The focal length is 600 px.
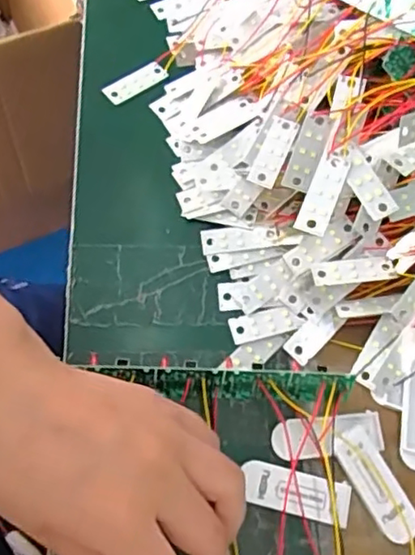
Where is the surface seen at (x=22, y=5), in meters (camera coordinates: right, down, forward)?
(-0.396, -0.580, 1.259)

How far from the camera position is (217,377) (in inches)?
12.64

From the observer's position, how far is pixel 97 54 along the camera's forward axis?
0.42 m

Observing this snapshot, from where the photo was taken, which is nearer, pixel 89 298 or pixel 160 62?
pixel 89 298

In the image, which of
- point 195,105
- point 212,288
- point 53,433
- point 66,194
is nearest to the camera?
point 53,433

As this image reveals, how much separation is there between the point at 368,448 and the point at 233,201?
6.32 inches

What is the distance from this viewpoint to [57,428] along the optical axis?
251 millimetres

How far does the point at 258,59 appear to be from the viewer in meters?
0.39

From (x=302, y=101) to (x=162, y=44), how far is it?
13.3 cm

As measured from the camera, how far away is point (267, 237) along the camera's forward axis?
37.0 cm

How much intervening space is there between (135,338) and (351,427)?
0.13 metres

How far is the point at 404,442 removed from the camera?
1.065 feet

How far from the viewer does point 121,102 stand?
41.3 centimetres

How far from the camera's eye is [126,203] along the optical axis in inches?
14.99

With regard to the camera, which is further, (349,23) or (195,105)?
(195,105)

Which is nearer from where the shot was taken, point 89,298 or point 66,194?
point 89,298

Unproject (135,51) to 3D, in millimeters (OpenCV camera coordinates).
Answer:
(-52, -163, 424)

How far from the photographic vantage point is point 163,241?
371 millimetres

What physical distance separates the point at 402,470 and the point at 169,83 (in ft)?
0.93

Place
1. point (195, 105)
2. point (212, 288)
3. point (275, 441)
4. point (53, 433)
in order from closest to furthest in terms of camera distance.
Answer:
point (53, 433)
point (275, 441)
point (212, 288)
point (195, 105)

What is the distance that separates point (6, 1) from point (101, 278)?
3.766ft

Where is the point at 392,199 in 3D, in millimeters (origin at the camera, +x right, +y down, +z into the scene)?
(96, -41, 307)

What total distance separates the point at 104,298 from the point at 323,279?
12.5cm
